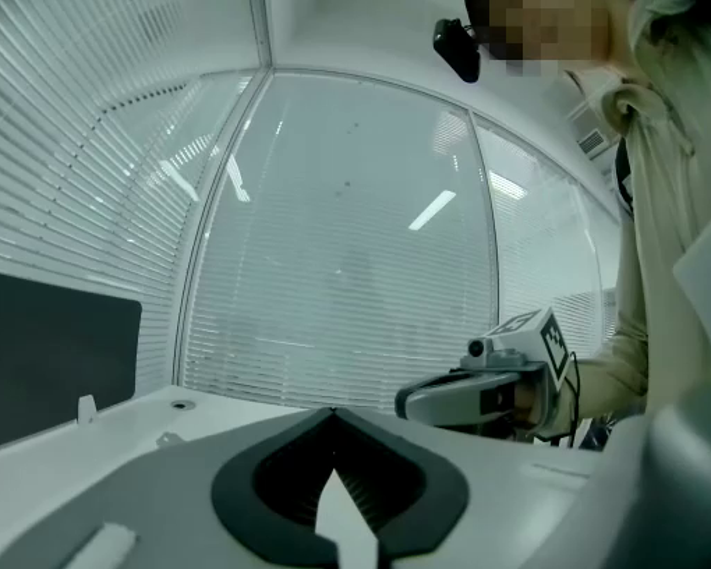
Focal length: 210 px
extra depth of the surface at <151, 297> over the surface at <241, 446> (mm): 388
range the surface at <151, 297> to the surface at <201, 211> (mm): 353
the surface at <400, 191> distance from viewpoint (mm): 837
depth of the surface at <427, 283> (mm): 766
